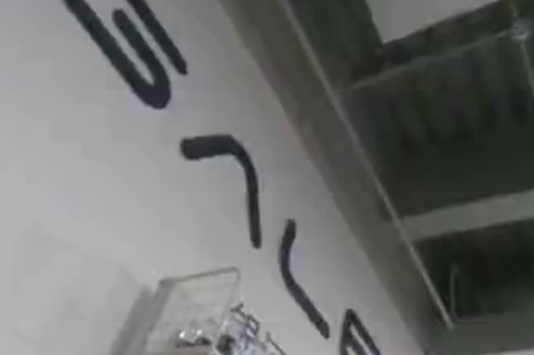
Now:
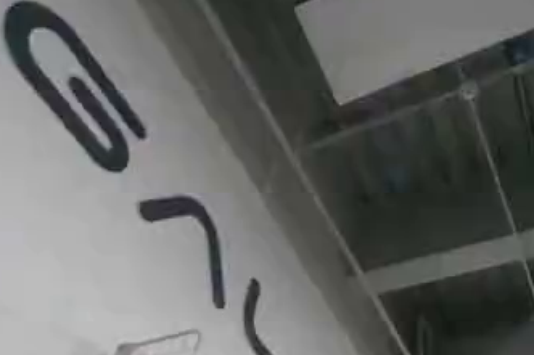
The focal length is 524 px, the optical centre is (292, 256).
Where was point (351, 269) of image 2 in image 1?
[387, 213]
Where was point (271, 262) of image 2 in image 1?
[307, 203]
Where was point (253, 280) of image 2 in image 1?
[290, 221]
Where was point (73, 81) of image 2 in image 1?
[117, 15]
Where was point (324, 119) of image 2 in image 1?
[366, 58]
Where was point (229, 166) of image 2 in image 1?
[269, 106]
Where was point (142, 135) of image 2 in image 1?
[183, 71]
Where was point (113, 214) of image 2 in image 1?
[156, 152]
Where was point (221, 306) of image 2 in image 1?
[257, 245]
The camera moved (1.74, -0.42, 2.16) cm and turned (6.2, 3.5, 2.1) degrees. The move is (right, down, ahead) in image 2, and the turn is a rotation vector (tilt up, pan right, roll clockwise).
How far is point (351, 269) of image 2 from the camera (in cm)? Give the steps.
In image 1: (387, 213)
Lens distortion: small
Without the rotation = (387, 213) rotated by (-6.2, -3.5, -2.1) degrees = (353, 267)
Parallax in x = 353 - 351 = 2 px, too small to triangulate
Estimated depth: about 307.1 cm
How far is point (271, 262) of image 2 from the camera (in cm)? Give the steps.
In image 1: (307, 203)
Lens distortion: small
Without the rotation = (307, 203) rotated by (-6.2, -3.5, -2.1) degrees = (274, 260)
Parallax in x = 274 - 271 = 3 px, too small to triangulate
Estimated depth: about 236.8 cm
